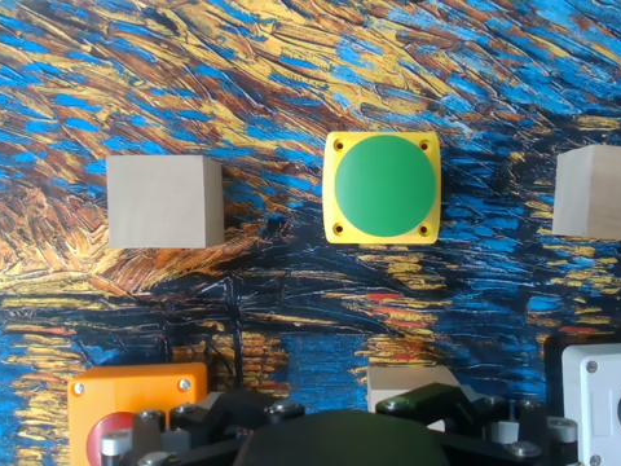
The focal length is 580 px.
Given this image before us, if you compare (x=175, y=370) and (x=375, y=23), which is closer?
(x=175, y=370)

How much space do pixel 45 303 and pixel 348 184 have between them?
0.243 meters

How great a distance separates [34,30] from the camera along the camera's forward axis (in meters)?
0.433

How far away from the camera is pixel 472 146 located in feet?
1.368

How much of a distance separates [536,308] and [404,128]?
162mm

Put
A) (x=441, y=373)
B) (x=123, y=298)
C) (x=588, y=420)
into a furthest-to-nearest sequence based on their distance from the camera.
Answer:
(x=123, y=298) > (x=441, y=373) > (x=588, y=420)

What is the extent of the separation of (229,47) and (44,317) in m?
0.234

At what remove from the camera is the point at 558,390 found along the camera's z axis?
0.408 metres

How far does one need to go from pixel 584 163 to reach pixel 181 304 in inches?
11.46

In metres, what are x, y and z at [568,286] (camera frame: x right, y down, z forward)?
(0.187, 0.039, 0.413)

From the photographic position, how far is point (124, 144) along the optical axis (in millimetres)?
430

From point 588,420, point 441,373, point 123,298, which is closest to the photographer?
point 588,420

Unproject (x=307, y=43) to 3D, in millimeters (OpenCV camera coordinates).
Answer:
(-2, -137, 423)

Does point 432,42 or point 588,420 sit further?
point 432,42

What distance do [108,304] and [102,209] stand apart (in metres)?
0.068

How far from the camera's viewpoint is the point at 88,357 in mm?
431

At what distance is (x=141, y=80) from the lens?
429 mm

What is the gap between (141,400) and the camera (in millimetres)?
366

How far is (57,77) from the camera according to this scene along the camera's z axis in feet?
1.419

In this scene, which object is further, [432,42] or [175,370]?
[432,42]

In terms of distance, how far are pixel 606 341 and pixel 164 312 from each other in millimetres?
319

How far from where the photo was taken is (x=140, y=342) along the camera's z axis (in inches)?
16.90

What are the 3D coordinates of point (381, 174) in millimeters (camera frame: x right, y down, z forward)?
(41, -34, 338)
